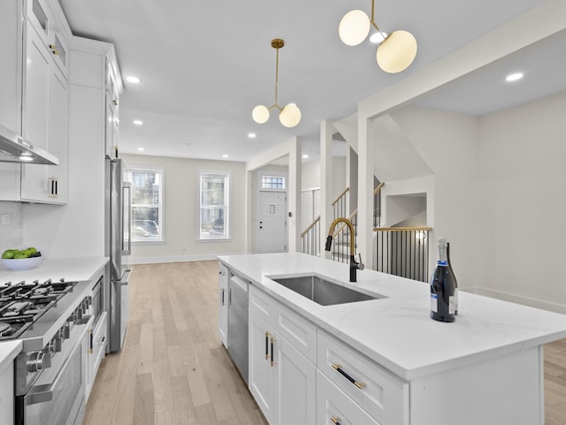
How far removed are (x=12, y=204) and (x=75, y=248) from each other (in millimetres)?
548

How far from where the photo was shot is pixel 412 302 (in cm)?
141

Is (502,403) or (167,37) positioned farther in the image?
(167,37)

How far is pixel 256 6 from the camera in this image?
2273 millimetres

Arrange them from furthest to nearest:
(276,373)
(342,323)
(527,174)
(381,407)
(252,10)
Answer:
(527,174) > (252,10) > (276,373) > (342,323) > (381,407)

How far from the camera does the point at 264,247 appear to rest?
28.8 ft

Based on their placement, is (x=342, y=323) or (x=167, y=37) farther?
(x=167, y=37)

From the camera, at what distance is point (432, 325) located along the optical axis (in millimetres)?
1110

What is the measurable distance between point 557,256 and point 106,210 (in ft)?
17.0

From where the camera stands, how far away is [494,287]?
185 inches

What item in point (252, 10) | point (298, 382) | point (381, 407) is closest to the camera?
point (381, 407)

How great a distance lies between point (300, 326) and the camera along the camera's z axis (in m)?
1.34

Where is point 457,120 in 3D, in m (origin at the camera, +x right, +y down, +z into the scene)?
(2.58, -1.36, 4.67)

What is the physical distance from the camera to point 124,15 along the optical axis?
7.66 feet

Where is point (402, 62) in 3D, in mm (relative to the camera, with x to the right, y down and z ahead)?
(581, -734, 1525)

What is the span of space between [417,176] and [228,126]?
317 cm

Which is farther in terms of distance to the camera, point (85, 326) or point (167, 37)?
point (167, 37)

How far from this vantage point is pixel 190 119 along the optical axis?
4.93 meters

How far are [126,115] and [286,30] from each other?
10.6ft

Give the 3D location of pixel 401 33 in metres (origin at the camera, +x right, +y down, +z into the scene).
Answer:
(0.56, -0.85, 1.49)

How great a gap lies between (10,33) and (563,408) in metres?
4.07

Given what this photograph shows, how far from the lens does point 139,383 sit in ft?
7.57

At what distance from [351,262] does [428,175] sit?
3363 mm
